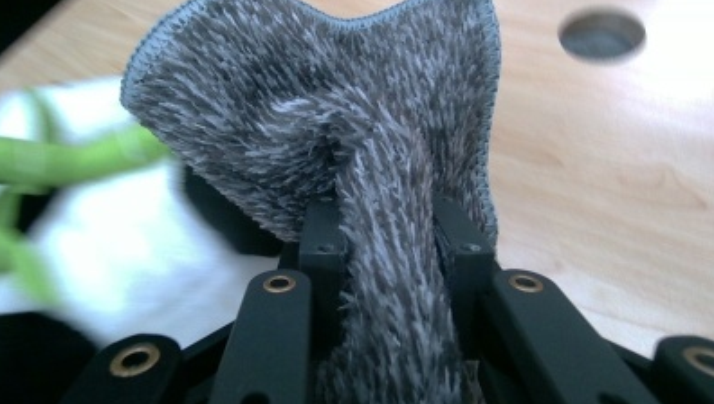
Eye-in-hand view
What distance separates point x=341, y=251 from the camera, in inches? About 3.1 inches
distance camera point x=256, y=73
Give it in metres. About 0.095 metres
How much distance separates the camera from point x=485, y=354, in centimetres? About 7.3 centimetres
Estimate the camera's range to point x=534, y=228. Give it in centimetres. About 21.3 centimetres
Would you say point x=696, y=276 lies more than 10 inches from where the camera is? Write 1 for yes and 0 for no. 0
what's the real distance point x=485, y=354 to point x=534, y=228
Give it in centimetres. About 15.8 centimetres
